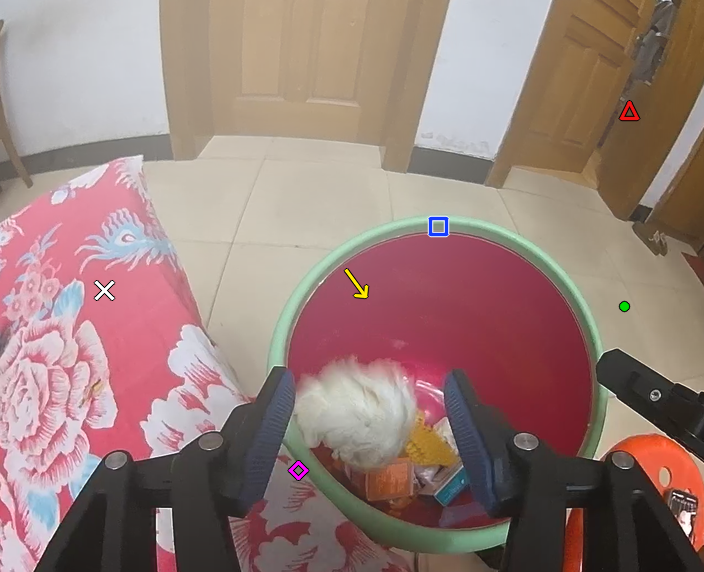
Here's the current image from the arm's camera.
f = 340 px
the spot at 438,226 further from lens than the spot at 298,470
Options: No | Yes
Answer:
Yes
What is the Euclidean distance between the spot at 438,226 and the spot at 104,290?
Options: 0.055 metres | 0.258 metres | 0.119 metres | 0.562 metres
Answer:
0.258 metres
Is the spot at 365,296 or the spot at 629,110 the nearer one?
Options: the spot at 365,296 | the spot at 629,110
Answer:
the spot at 365,296
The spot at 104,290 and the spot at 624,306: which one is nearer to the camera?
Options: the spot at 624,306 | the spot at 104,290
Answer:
the spot at 104,290
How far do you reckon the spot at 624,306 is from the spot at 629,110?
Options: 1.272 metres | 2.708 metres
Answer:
1.272 metres
